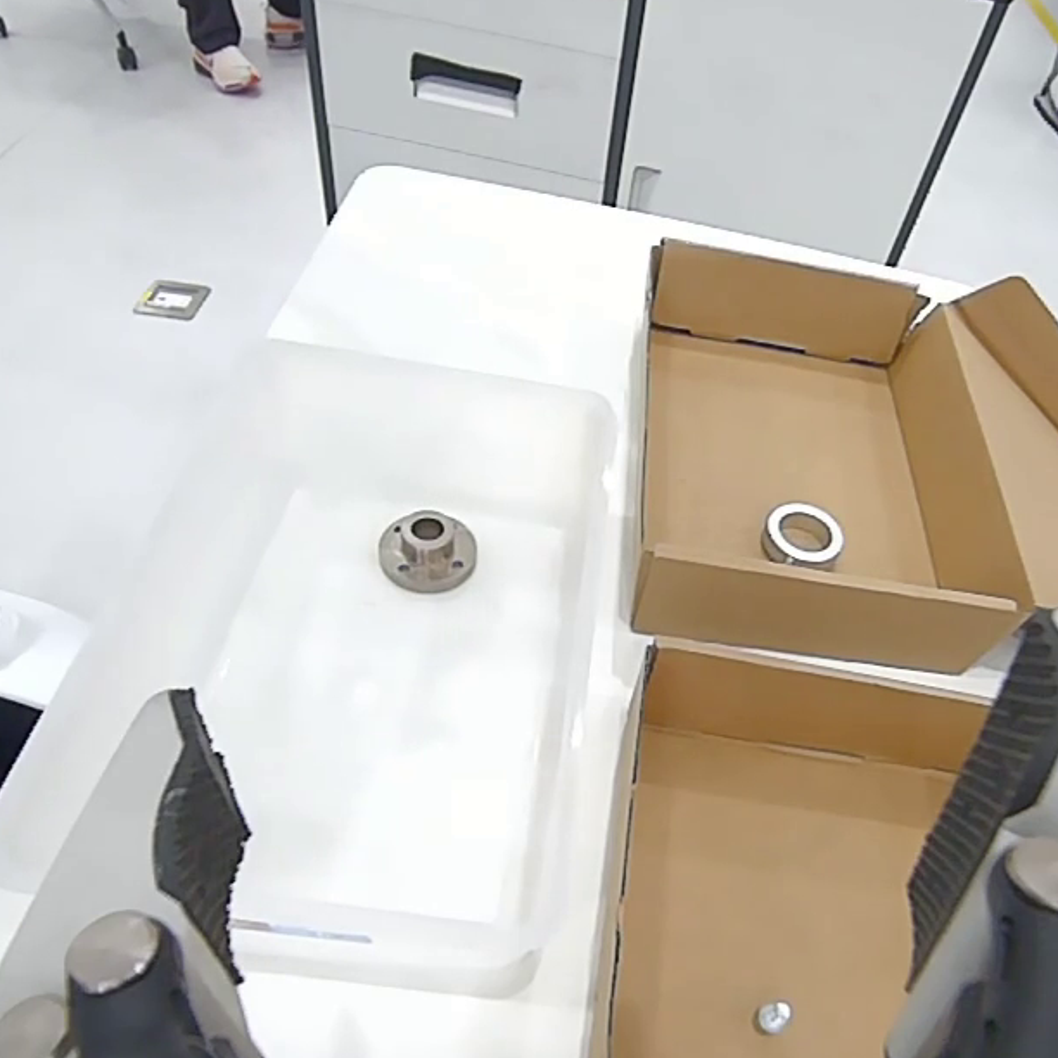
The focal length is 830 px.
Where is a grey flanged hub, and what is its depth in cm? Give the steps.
Pixel: (426, 545)
Edge pixels: (377, 552), (476, 552)
Size in the image = 476 - 377 = 99 px
Actual size ≈ 5.4 cm
Depth = focal length · actual size / size in the image = 830 · 5.4 / 99 = 45.3 cm
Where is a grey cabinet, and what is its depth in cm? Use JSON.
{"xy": [673, 26], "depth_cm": 86.5}
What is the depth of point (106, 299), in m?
1.693
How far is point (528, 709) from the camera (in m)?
0.442
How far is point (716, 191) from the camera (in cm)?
99.5
